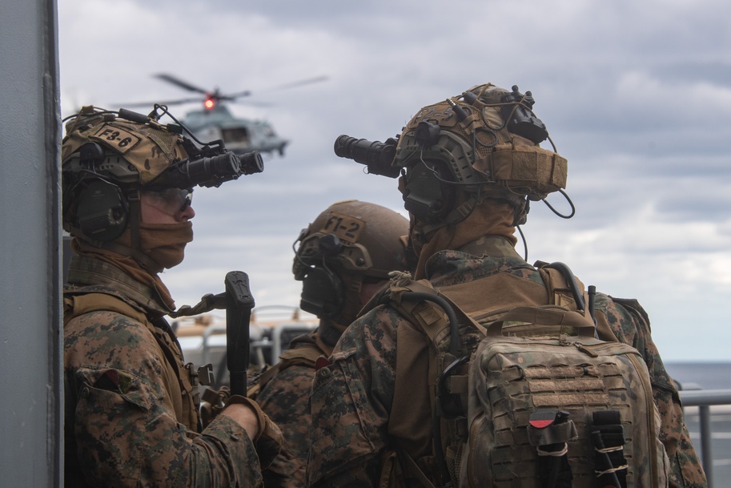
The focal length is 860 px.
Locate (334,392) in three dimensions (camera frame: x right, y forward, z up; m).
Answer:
(-0.11, 3.01, -0.52)

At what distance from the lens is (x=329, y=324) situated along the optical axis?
4.62 m

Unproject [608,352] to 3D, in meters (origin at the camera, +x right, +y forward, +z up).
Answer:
(0.77, 2.75, -0.34)

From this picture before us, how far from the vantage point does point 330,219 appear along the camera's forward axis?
490 centimetres

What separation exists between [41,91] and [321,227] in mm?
2903

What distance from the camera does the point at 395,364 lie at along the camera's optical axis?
3011 millimetres

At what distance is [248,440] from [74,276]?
0.99m

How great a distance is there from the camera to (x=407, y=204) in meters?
3.50

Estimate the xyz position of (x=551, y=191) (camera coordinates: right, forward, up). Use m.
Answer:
(0.76, 3.55, 0.21)

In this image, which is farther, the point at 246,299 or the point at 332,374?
the point at 246,299

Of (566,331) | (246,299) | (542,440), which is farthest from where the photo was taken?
(246,299)

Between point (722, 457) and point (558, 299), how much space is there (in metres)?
27.4

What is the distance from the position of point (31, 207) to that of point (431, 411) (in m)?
1.53

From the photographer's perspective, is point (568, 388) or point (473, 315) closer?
point (568, 388)

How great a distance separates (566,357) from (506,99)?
52.5 inches

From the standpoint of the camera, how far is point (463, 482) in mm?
2587

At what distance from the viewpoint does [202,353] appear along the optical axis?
1093cm

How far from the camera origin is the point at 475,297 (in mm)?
3100

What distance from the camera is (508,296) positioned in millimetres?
3104

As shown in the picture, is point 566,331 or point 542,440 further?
point 566,331

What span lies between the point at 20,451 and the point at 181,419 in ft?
4.65

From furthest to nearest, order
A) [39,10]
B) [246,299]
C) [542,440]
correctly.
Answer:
[246,299] → [542,440] → [39,10]

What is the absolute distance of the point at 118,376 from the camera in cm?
279
